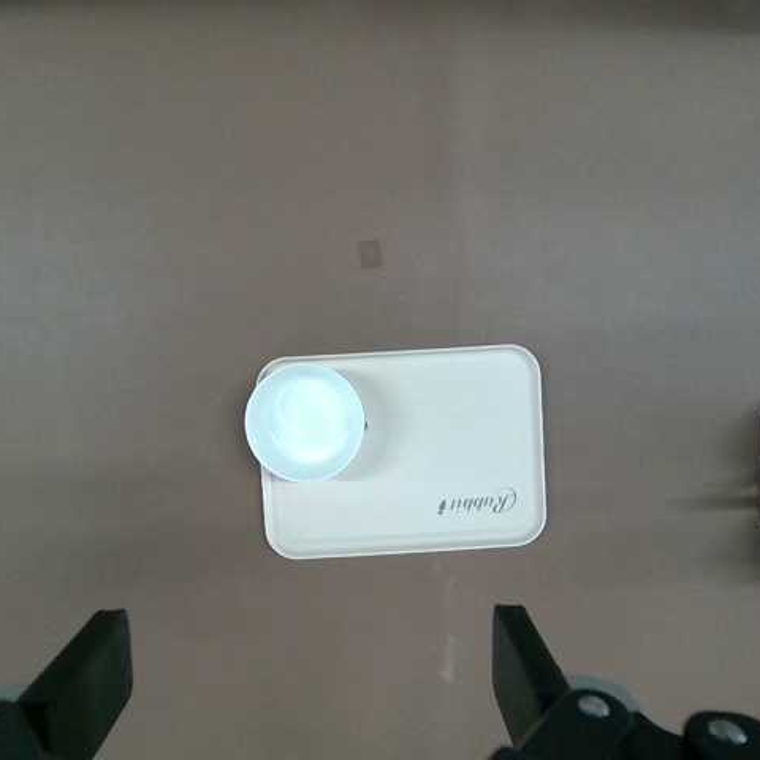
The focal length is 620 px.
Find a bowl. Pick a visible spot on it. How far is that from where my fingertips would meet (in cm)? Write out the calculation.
Where the fingertips would meet: at (314, 618), depth ≈ 16.4 cm
Bowl: at (304, 420), depth ≈ 64.7 cm
Ahead = object depth - fingertip depth = 64.7 - 16.4 = 48.3 cm
Right of the fingertips ≈ -4.1 cm
Down from the fingertips ≈ -2.7 cm
Straight-line distance = √(ahead² + right² + down²) = √(48.3² + (-4.1)² + (-2.7)²) = 48.5 cm
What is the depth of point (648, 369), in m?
0.667
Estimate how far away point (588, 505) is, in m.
0.673
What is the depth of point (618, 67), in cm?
65.1
